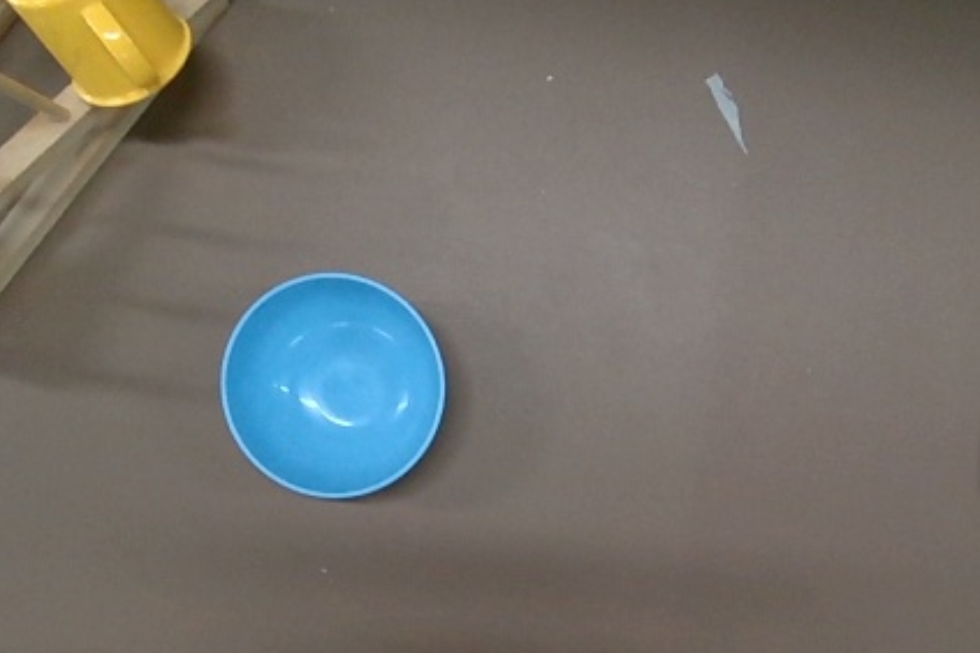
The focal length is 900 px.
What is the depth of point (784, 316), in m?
0.58
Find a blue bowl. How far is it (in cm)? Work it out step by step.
Position in the image: (332, 364)
Endpoints: (221, 385), (443, 385)
Apparent span = 443 − 221 = 222 px
Physical span ≈ 13.3 cm
Distance from the camera = focal length × physical span / apparent span = 900 × 13.3 / 222 = 53.9 cm
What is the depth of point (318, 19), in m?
0.57
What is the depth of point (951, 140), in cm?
57.4
